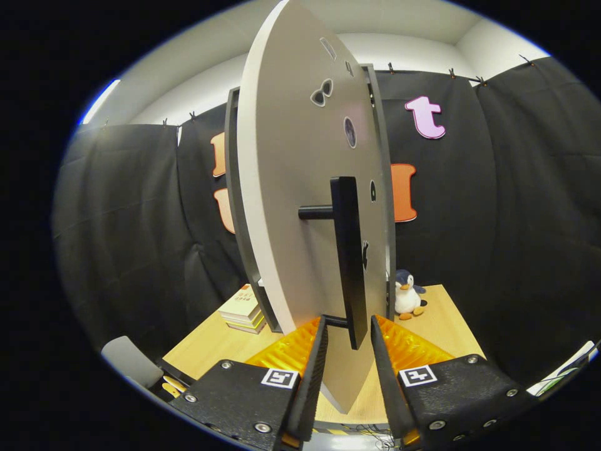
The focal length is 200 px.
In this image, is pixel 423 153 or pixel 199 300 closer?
pixel 423 153

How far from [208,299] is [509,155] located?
1.848m

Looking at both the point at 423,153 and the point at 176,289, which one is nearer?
the point at 423,153

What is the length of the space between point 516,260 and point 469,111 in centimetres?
81.2

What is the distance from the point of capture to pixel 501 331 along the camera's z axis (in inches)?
19.88

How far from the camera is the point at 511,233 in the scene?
515mm

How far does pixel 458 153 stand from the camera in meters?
0.629

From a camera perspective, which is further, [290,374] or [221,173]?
[221,173]

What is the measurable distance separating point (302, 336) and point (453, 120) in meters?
1.020

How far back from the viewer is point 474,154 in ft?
1.956

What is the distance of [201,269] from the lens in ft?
3.814

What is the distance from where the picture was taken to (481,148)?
0.572 meters

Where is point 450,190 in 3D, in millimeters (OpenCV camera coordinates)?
(613, -179, 679)

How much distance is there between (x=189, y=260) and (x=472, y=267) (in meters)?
1.552

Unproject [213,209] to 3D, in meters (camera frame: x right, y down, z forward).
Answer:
(-0.488, -0.102, 1.062)

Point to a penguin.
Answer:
(405,294)

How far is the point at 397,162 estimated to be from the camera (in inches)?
29.09

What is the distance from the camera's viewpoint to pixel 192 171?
1052 millimetres
